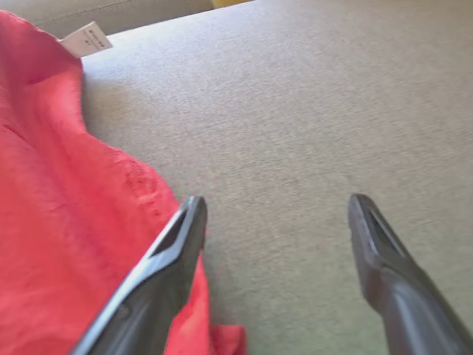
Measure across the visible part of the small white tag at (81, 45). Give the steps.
Actual size ≈ 3.0 cm
Opposite edges: (69, 52), (103, 33)
Apparent size = √((103 − 69)² + (52 − 33)²) = 39 px
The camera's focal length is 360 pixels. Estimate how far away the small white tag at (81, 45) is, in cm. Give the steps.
Distance from the camera = focal length × actual size / apparent size = 360 × 3.0 / 39 = 27.7 cm
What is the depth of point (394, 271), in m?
0.07
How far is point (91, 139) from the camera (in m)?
0.20
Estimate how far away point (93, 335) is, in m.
0.06
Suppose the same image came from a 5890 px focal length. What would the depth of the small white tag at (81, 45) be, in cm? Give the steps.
Distance from the camera = focal length × actual size / apparent size = 5890 × 3.0 / 39 = 453.1 cm
